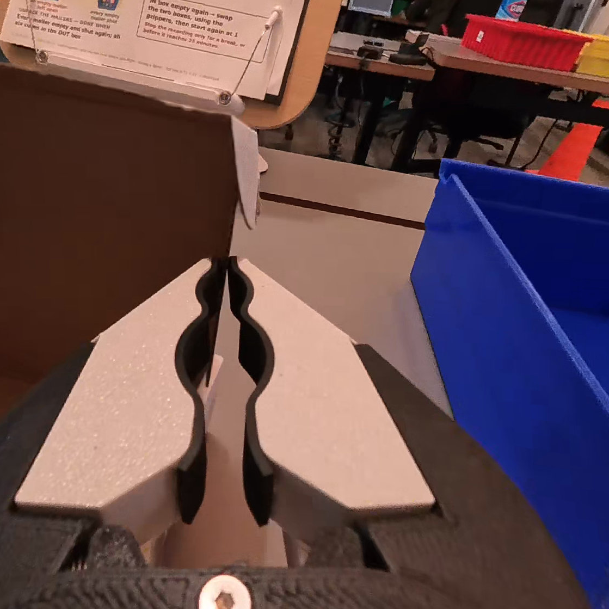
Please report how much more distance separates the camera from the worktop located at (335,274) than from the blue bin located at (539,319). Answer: 18.4 centimetres
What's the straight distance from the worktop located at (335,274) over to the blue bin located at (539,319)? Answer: 20.2 centimetres
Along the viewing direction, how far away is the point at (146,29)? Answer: 39.5 centimetres
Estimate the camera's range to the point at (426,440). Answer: 7.9 centimetres
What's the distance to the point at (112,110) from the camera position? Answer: 14.4 centimetres
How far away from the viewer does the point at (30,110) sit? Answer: 14.6 centimetres
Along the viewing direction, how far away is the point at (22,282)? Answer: 18.8 centimetres
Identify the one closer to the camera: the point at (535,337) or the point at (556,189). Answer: The point at (535,337)
